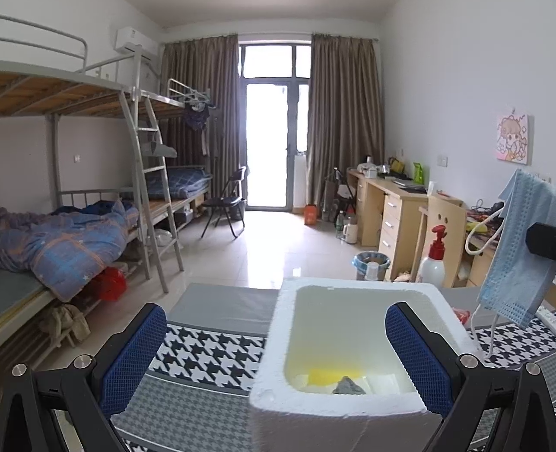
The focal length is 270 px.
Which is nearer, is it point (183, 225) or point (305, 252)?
point (305, 252)

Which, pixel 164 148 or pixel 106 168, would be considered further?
pixel 106 168

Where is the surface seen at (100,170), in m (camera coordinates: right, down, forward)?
(-2.047, -0.637, 2.524)

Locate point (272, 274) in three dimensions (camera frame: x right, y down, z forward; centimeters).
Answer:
(-4.7, 41.2, 223.4)

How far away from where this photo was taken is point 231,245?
282.5cm

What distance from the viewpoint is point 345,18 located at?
10.242 feet

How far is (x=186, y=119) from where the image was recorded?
2.734 metres

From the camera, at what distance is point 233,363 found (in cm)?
36.3

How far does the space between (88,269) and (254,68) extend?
3.740 metres

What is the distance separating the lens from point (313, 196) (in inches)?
153.11

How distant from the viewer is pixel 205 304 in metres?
0.511

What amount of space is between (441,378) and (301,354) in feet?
0.867

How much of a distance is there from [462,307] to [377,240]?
7.620ft

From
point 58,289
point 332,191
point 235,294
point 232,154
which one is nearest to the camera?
point 235,294

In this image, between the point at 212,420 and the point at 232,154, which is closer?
the point at 212,420

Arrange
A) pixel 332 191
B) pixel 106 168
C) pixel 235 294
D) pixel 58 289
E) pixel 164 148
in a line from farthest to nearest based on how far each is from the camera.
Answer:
1. pixel 332 191
2. pixel 106 168
3. pixel 164 148
4. pixel 58 289
5. pixel 235 294

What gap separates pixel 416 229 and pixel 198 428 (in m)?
1.936

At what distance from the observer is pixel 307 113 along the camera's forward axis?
142.07 inches

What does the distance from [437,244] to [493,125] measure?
1686 millimetres

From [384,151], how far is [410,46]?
64.59 inches

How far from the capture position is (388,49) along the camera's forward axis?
2964mm

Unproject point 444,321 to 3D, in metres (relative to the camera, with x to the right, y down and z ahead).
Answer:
(0.158, 0.090, 0.204)

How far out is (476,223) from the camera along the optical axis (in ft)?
3.381
